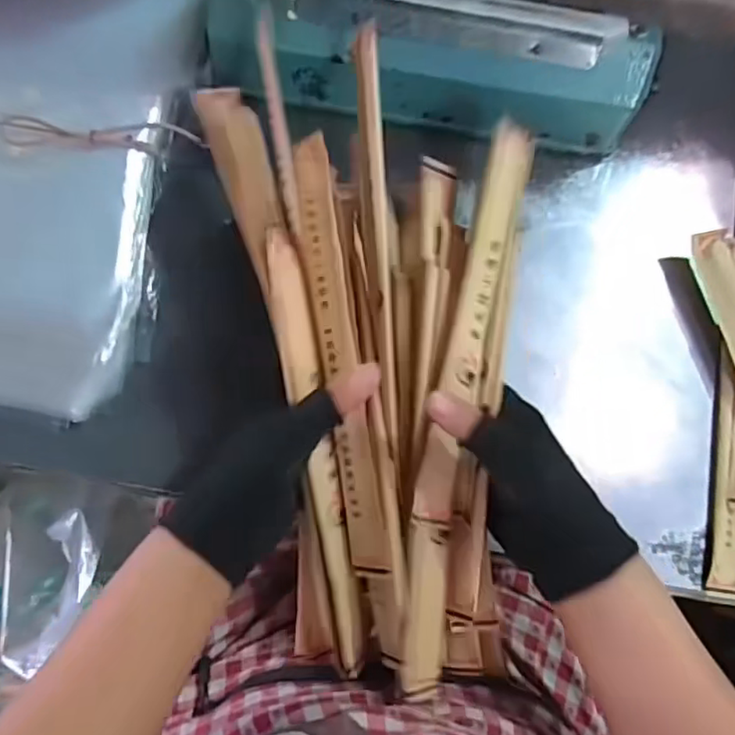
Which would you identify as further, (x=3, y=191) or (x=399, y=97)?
(x=399, y=97)

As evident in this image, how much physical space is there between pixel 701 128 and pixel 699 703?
415mm

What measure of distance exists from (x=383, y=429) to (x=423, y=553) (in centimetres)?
8.1

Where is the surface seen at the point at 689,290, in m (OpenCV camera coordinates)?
(0.244, -0.057, 0.477)

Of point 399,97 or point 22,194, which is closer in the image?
point 22,194

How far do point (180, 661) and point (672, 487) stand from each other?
1.185 feet

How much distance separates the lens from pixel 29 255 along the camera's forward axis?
405mm

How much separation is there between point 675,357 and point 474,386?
177 millimetres

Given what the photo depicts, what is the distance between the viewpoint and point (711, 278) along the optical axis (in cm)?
46.1

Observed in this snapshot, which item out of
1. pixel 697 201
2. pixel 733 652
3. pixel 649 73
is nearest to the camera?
pixel 649 73

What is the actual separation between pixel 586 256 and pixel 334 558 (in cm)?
29.3

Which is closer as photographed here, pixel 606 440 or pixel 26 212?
pixel 26 212

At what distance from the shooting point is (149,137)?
0.437 meters

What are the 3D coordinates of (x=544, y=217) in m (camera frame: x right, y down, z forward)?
(0.133, -0.112, 0.472)

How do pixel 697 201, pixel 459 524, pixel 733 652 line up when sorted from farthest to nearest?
pixel 733 652 → pixel 697 201 → pixel 459 524

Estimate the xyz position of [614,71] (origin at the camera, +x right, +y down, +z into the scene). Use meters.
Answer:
(0.161, -0.193, 0.417)

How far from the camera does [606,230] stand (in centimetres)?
47.7

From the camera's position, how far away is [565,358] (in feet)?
1.479

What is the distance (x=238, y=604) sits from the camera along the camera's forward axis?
0.424m

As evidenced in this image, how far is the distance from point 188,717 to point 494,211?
0.377 metres

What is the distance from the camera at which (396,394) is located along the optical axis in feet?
1.295

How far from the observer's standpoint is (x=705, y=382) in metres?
0.465

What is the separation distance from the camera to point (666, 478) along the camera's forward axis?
0.454 meters
